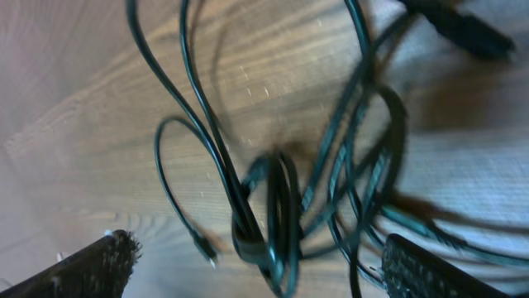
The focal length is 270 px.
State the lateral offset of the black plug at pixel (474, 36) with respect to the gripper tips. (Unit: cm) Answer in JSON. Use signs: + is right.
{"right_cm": 8.1}
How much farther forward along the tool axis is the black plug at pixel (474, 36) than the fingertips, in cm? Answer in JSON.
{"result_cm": 3.9}
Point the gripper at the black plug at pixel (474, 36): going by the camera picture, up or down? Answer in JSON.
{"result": "up"}
